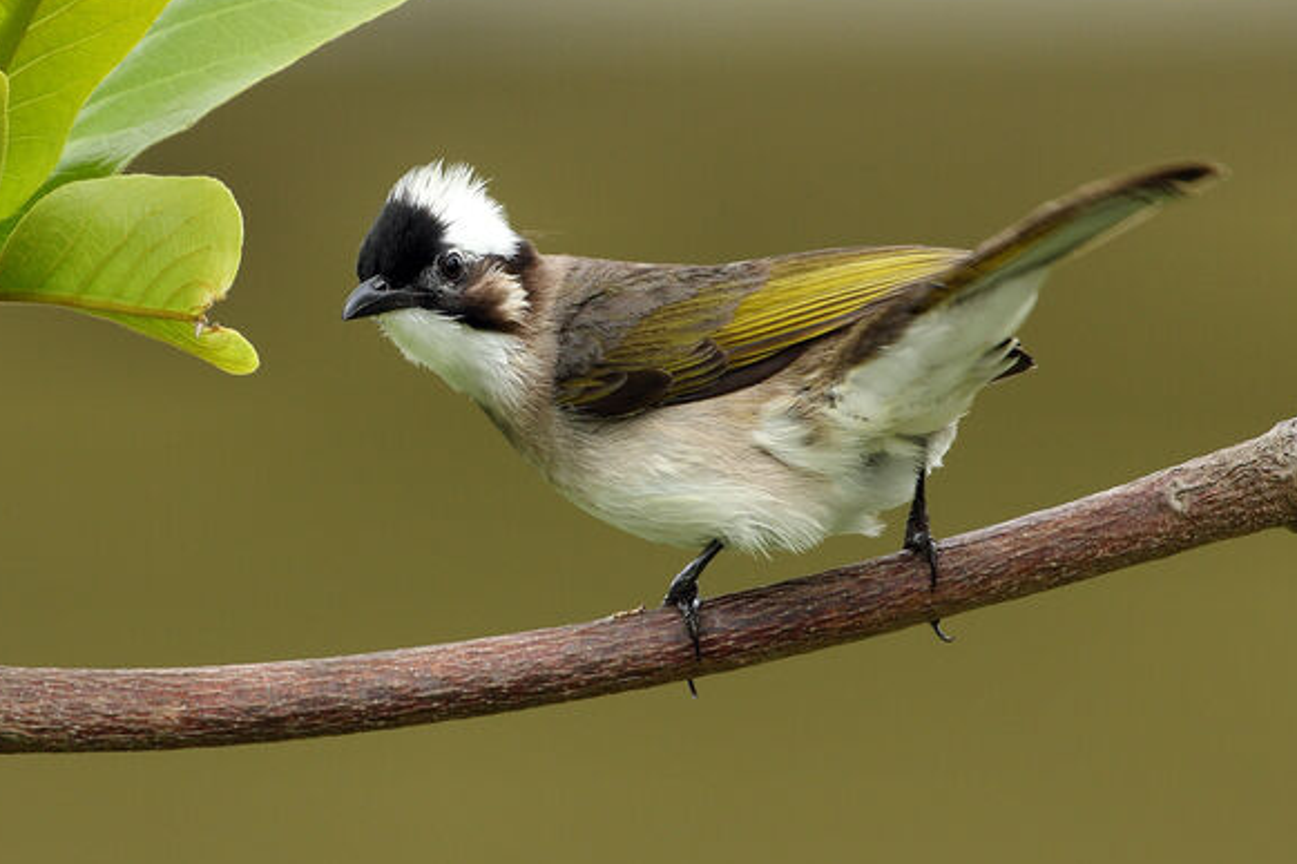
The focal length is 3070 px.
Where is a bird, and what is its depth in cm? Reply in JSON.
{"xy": [719, 358], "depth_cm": 60.1}
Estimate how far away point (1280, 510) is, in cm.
41.8
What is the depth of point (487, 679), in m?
0.417
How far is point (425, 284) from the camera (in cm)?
60.9
